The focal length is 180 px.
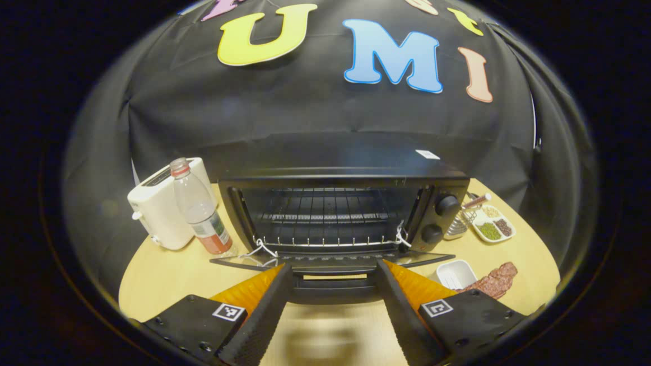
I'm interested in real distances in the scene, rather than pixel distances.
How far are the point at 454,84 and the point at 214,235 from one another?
824mm

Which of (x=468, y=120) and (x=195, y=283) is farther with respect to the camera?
(x=468, y=120)

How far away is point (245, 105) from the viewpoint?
44.4 cm

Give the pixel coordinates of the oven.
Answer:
[340, 206]

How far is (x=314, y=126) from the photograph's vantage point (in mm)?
490

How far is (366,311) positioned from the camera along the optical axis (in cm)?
19.1

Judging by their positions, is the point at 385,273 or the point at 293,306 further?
the point at 293,306

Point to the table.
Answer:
(166, 273)

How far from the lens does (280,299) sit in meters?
0.096

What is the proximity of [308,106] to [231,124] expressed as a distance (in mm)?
244

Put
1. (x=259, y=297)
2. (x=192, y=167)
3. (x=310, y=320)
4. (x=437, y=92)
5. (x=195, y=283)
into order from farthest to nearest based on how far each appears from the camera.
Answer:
(x=437, y=92), (x=192, y=167), (x=195, y=283), (x=310, y=320), (x=259, y=297)

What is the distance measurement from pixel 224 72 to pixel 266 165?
0.447 metres

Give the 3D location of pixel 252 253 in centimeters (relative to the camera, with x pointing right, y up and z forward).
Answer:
(-12.8, -13.7, 27.1)

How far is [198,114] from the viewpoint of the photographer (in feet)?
1.431

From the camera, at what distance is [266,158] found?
256 millimetres

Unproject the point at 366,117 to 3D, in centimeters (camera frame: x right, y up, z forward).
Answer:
(11.9, 21.8, 48.1)

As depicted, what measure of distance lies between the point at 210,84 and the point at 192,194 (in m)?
0.446

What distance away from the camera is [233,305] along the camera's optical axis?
0.064m

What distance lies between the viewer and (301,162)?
24.0cm
